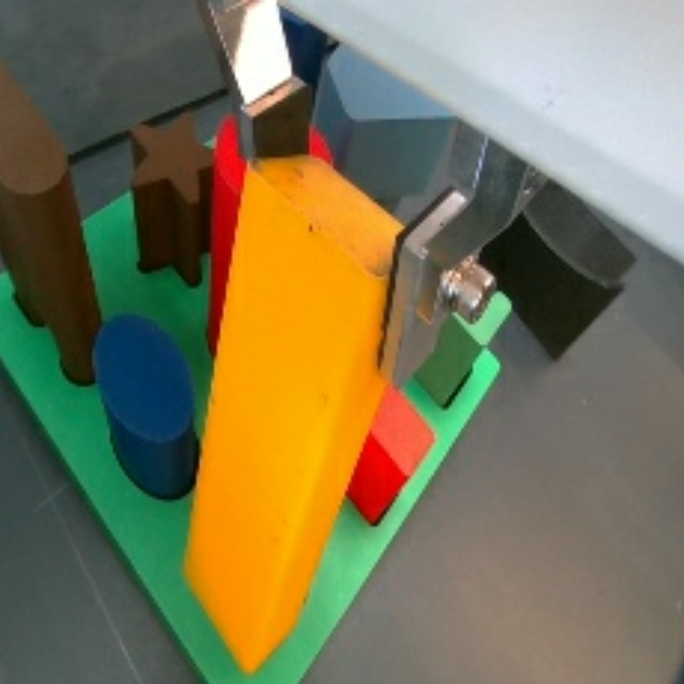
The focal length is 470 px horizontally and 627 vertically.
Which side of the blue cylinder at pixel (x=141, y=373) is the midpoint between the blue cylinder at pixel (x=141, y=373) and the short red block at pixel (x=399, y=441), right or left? right
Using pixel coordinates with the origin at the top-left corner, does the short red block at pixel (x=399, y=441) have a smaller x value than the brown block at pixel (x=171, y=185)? no
